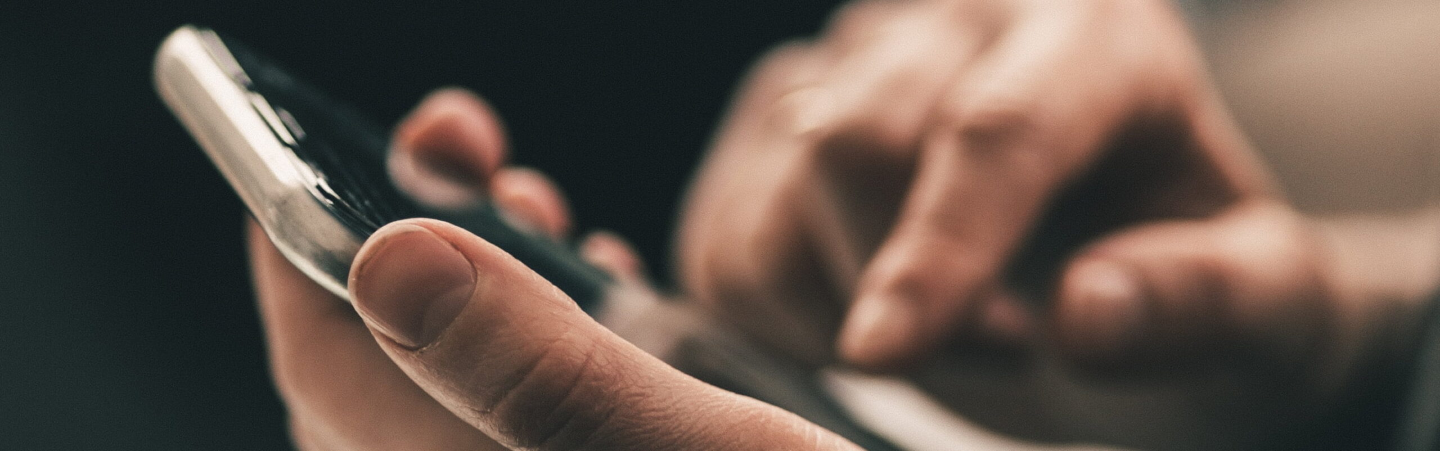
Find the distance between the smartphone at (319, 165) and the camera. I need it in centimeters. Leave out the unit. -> 16.8
